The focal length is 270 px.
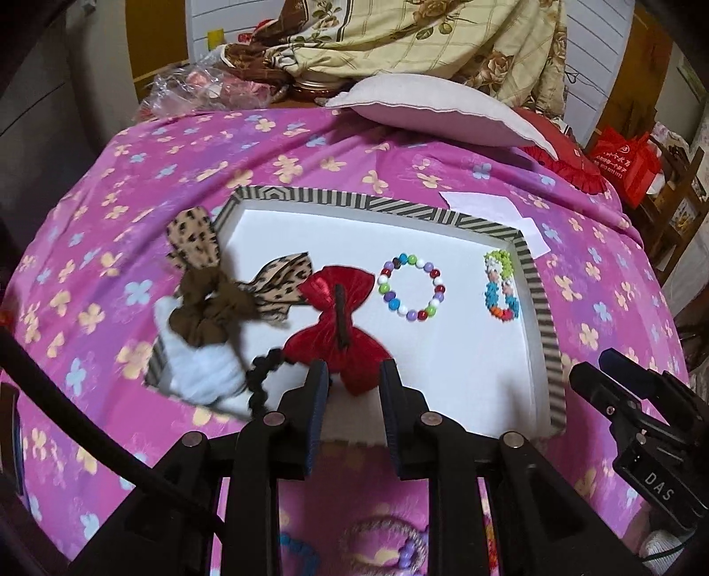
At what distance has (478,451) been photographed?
0.07 metres

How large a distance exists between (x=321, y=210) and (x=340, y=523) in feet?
0.97

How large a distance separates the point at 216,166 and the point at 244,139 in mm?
110

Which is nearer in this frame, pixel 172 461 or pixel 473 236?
pixel 172 461

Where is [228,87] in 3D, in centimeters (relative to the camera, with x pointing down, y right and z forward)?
(-59.3, -35.7, 53.5)

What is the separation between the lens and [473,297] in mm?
256

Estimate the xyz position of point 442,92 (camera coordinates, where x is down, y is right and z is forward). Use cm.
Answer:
(-34.2, 14.5, 34.2)

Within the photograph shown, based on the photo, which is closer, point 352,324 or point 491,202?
point 352,324

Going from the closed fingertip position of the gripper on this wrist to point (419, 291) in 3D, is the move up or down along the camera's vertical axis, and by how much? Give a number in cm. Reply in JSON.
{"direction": "up", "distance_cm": 4.1}

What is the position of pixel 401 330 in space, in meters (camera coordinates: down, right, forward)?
(0.028, 0.040, 0.231)

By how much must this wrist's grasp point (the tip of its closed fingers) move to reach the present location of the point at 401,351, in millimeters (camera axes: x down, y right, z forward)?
(9, 38, 90)

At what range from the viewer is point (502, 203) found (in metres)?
0.36

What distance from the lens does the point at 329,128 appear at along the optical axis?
0.42 meters

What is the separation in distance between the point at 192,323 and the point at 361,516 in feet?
0.59

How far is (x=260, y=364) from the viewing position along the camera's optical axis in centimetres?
19.4

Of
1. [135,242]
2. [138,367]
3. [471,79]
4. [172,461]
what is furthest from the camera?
[471,79]

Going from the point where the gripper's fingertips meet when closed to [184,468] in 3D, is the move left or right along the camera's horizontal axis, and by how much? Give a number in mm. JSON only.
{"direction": "left", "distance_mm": 45}

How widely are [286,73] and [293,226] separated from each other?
617 millimetres

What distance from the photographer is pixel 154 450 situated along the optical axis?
0.15 m

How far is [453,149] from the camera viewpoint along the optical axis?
0.39 m

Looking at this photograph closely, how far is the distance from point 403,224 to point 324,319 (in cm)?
15.0

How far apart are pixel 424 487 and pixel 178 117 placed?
0.84m

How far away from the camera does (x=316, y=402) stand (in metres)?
0.09

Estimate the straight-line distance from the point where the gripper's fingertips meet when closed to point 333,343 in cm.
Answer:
7.0

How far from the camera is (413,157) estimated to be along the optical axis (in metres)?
0.39

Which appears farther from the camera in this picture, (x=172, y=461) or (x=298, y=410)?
(x=298, y=410)

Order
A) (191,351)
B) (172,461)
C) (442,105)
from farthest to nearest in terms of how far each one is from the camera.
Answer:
(442,105)
(191,351)
(172,461)
